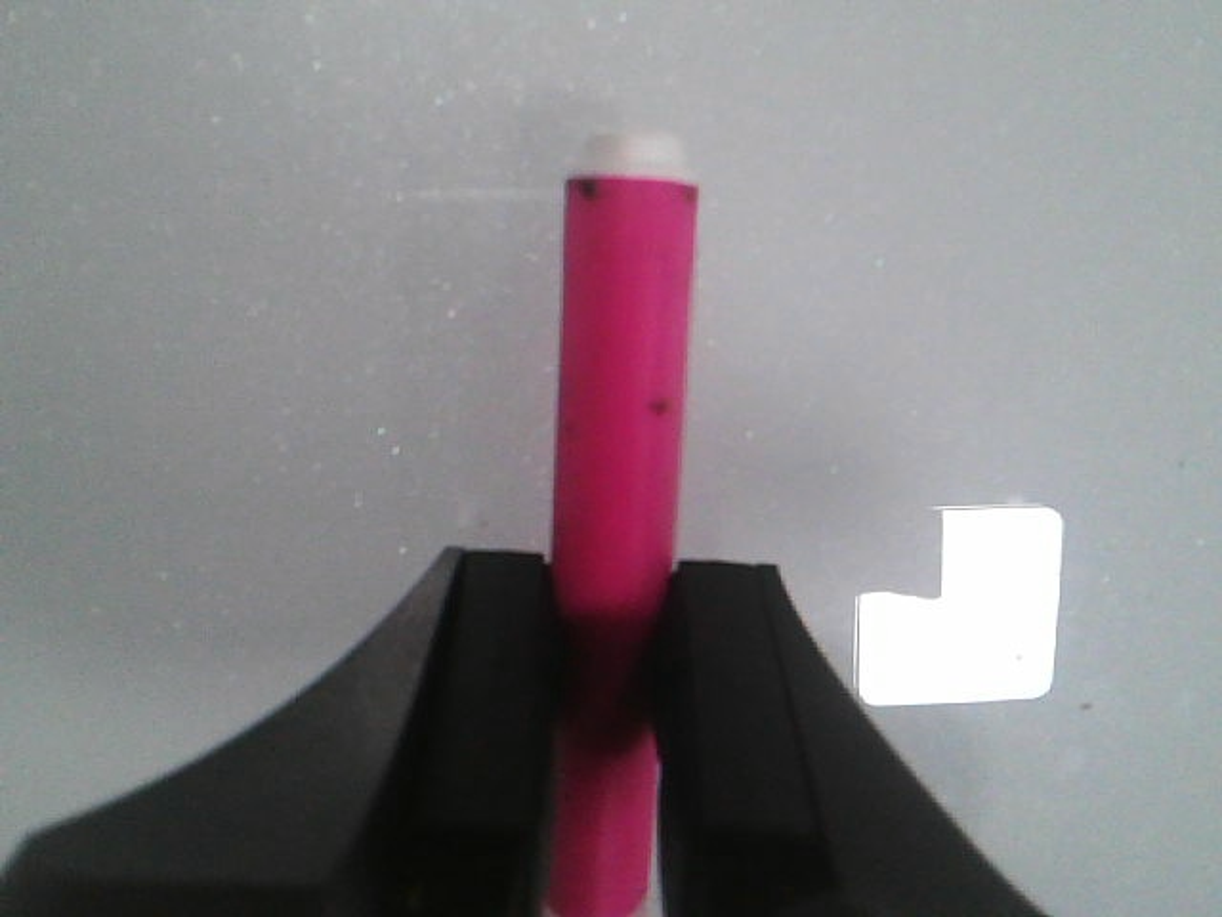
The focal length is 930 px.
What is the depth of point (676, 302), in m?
0.102
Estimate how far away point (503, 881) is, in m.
0.073
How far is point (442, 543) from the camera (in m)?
0.125
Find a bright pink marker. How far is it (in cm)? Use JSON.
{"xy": [631, 209], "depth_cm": 9.8}
